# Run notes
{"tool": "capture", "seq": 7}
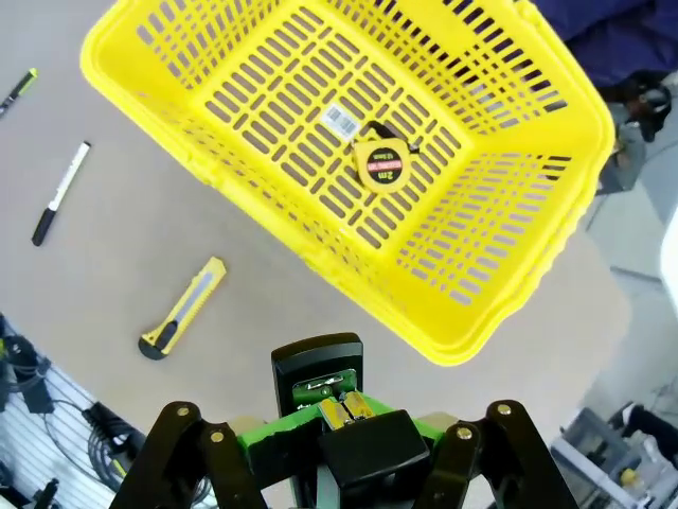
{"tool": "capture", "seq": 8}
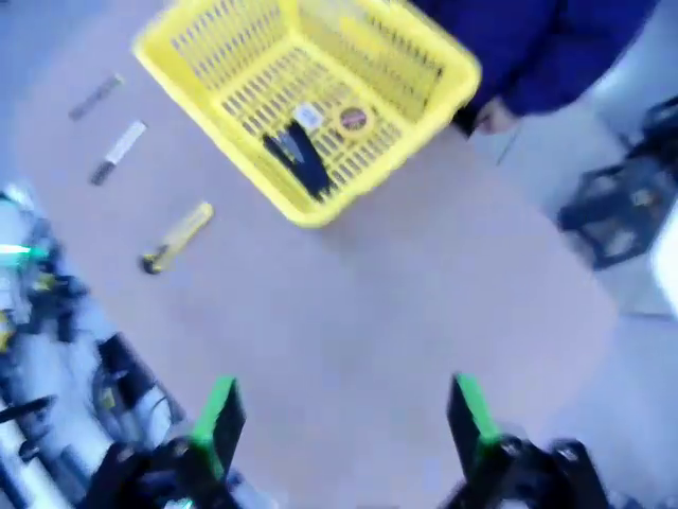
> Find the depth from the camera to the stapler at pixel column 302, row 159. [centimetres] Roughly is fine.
Roughly 52 cm.
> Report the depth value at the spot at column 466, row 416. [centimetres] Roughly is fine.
Roughly 11 cm.
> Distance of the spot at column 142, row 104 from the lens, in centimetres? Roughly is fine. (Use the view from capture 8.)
Roughly 57 cm.
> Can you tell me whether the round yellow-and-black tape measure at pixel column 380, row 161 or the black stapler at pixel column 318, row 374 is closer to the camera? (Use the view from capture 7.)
The black stapler.
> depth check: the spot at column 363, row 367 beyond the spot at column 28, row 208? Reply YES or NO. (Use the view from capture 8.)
NO.
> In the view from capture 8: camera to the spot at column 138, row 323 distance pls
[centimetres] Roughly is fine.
Roughly 54 cm.
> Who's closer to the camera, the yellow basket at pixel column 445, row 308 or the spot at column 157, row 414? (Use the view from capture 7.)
The yellow basket at pixel column 445, row 308.
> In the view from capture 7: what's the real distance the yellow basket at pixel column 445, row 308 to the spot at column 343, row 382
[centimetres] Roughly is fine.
Roughly 19 cm.
